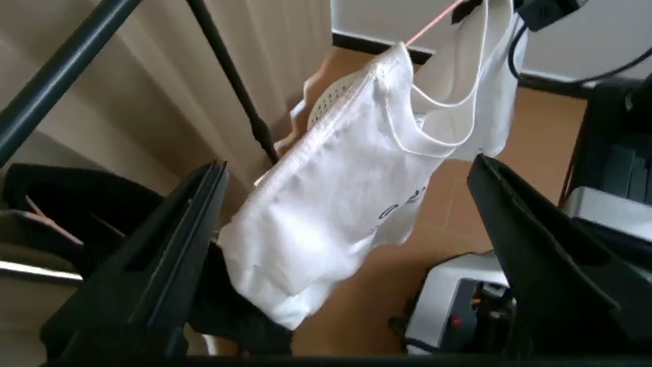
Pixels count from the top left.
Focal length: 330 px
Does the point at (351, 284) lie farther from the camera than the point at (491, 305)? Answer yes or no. Yes.
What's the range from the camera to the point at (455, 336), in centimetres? The distance from the camera to the point at (455, 336) is 98.8 centimeters.
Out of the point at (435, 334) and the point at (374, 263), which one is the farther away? Depth comparison of the point at (435, 334) and the point at (374, 263): the farther is the point at (374, 263).
